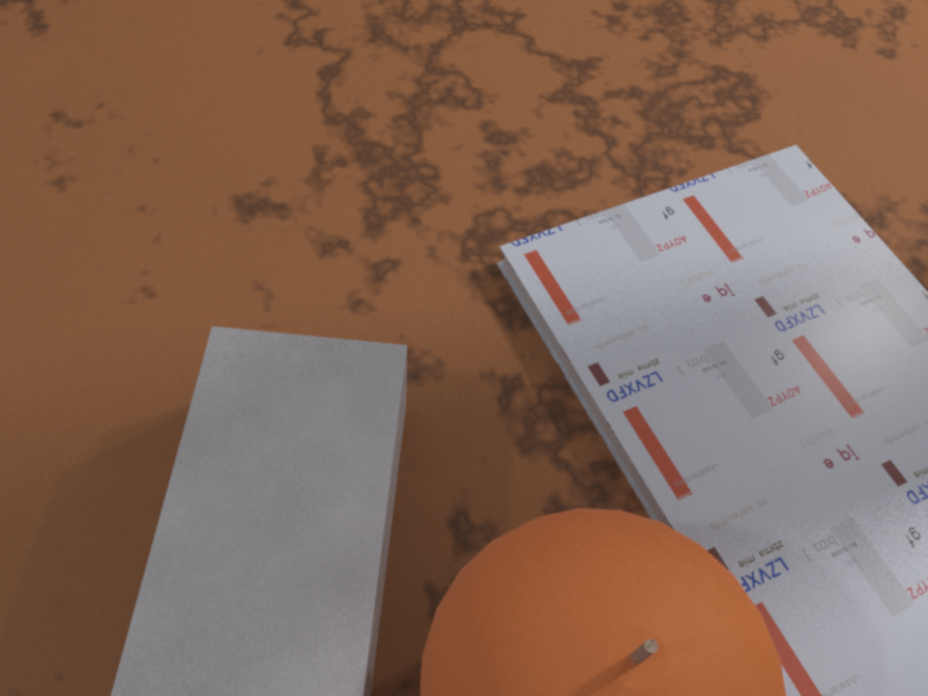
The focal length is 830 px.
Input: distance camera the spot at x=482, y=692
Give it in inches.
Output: 6.6 inches
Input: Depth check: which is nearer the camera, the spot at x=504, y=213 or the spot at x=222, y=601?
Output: The spot at x=222, y=601
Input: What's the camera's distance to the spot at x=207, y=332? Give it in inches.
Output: 11.1 inches
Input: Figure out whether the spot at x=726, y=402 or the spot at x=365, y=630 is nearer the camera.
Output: The spot at x=365, y=630
